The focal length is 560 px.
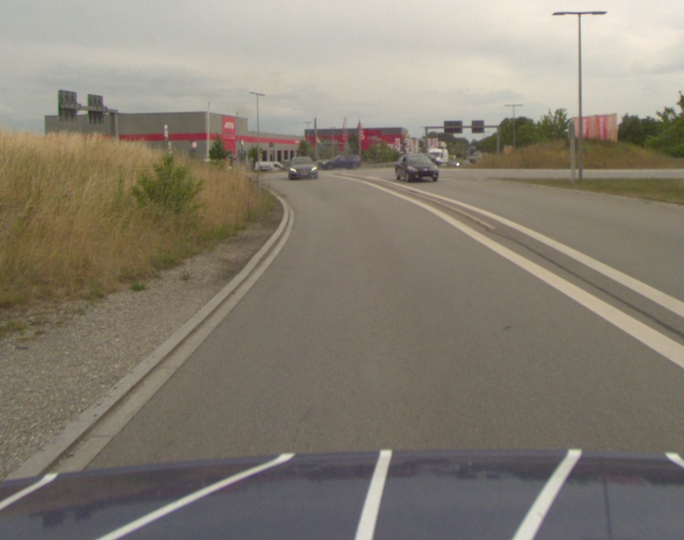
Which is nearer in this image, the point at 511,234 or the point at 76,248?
the point at 76,248

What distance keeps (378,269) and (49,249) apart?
4407 millimetres

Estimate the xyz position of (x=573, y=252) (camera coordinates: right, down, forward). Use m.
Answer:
(3.87, -0.29, 9.04)

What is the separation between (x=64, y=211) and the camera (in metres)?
8.87

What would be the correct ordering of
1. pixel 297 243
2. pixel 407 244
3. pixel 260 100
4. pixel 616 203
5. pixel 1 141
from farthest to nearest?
pixel 260 100 > pixel 1 141 > pixel 616 203 > pixel 297 243 > pixel 407 244

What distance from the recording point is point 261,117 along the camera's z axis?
5548 centimetres

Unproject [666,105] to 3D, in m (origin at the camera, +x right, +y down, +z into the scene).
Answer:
(41.79, -20.84, 65.98)

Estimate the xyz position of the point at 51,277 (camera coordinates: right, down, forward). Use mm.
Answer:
(-3387, 34, 7017)

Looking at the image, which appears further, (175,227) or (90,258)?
(175,227)

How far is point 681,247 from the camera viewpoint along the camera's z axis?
29.5 ft

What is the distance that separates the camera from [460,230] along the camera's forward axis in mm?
12157

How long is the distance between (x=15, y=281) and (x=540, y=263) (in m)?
6.85

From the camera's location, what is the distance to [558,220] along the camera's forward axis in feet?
42.7

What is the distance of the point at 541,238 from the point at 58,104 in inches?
2113

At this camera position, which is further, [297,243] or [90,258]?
[297,243]

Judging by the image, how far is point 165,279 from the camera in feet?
27.2

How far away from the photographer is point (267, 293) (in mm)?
7640

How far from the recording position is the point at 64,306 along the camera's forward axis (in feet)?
21.3

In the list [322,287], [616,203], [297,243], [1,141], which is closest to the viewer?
[322,287]

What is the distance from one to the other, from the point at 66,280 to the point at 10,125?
57.1 ft

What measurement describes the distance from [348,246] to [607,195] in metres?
10.9

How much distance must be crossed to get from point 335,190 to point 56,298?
68.1ft

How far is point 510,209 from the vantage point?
15808 millimetres
